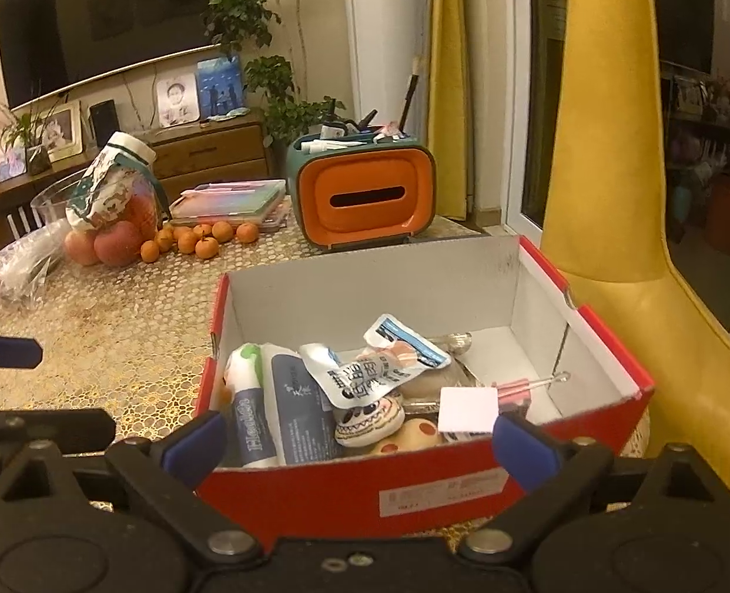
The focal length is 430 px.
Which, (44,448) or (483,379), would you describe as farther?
(483,379)

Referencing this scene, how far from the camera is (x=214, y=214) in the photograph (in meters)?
0.67

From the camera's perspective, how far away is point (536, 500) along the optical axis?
0.215ft

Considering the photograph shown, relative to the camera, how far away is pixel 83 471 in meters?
0.07

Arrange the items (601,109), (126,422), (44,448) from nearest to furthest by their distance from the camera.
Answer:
1. (44,448)
2. (126,422)
3. (601,109)

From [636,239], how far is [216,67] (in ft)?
6.26

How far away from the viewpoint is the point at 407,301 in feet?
1.34

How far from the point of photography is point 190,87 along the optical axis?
69.24 inches

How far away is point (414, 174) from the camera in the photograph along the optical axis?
0.56 metres

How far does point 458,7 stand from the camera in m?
1.31

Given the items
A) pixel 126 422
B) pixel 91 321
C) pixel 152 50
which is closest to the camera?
pixel 126 422

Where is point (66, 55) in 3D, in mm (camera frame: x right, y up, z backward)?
(-1360, 1126, -1432)

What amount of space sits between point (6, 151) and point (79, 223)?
1774 mm

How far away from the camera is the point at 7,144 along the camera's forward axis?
152.2cm

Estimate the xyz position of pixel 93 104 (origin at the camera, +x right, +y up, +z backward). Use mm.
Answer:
(-1298, 938, -1658)

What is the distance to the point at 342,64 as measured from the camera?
1726 mm

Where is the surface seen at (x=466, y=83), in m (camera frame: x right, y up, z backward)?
(0.379, 0.803, -1.476)

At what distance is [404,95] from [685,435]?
1.56 metres

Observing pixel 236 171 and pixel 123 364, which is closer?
pixel 123 364

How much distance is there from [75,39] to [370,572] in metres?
2.24

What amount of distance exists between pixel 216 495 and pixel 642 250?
1.661ft

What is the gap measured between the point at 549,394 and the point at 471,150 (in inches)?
57.60

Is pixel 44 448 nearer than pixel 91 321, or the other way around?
pixel 44 448
